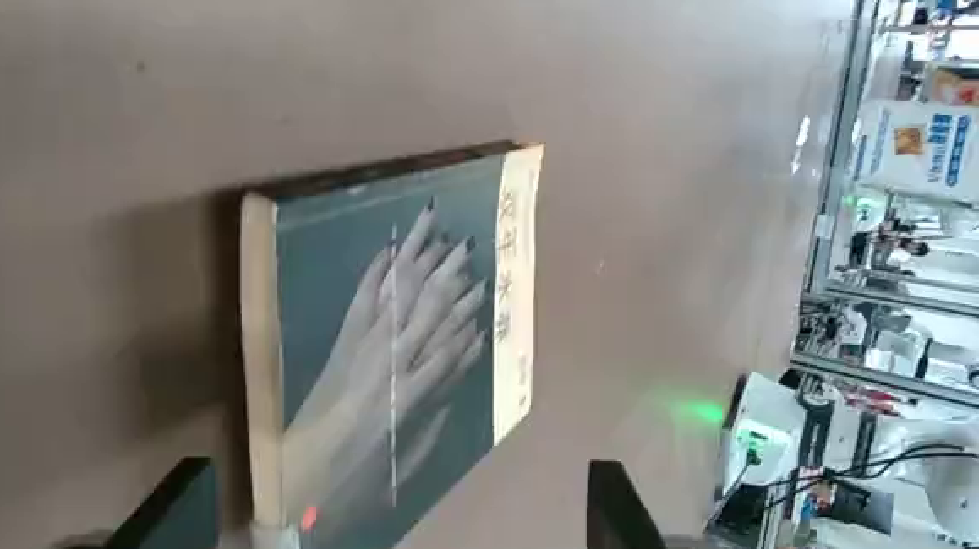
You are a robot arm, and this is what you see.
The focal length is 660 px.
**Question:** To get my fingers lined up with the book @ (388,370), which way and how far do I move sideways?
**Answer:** My estimate is 1.5 cm to the left.

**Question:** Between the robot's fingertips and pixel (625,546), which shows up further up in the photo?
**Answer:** In the photo, the robot's fingertips appear further up.

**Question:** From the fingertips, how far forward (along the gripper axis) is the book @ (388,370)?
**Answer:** About 10.6 cm, forward only.

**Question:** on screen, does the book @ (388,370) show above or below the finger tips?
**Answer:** In the photo, the book @ (388,370) is above the finger tips.

